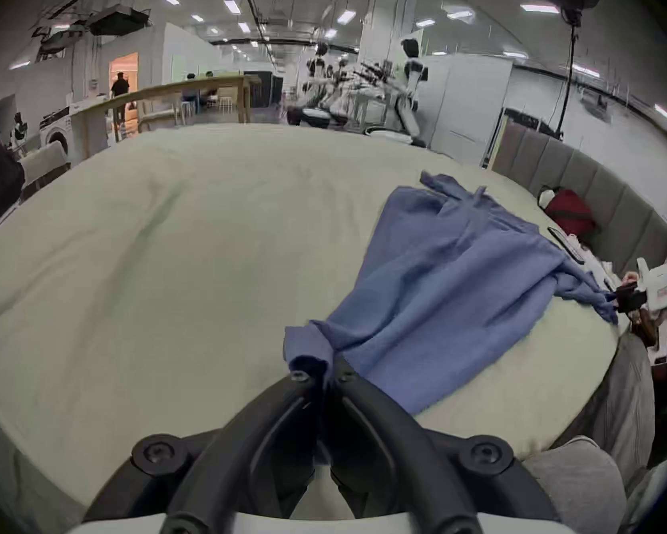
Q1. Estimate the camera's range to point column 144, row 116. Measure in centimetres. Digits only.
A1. 166.6

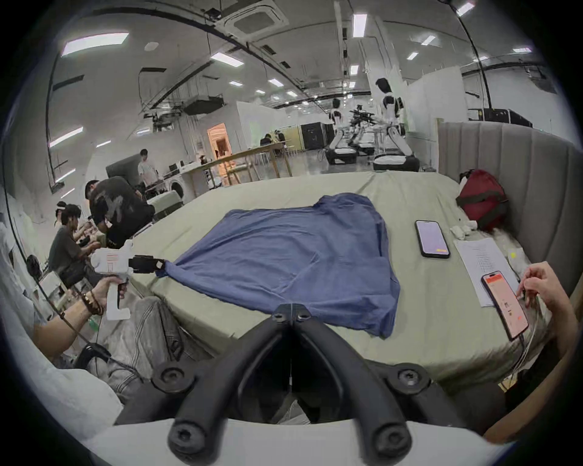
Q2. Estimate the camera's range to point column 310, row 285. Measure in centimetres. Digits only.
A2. 33.1

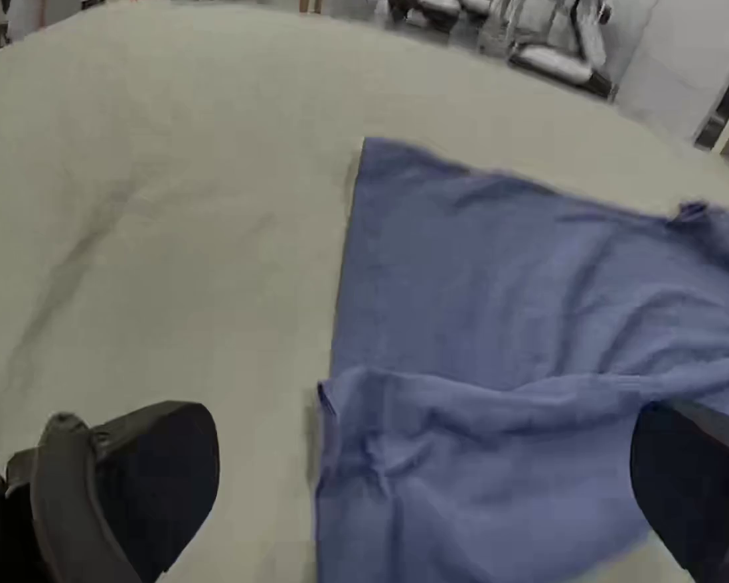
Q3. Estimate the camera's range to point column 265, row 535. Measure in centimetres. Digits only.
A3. 14.4

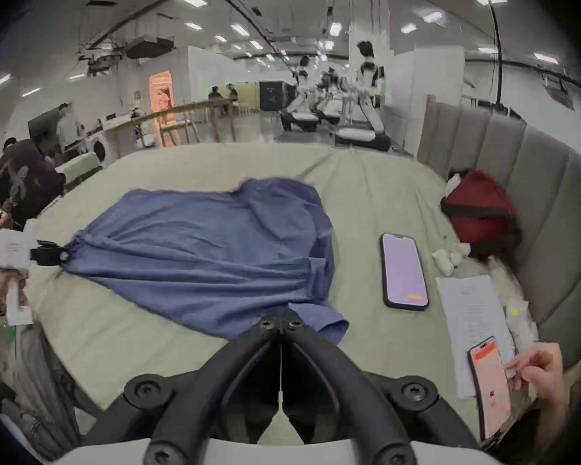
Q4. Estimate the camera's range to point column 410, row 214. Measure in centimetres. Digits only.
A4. 43.9

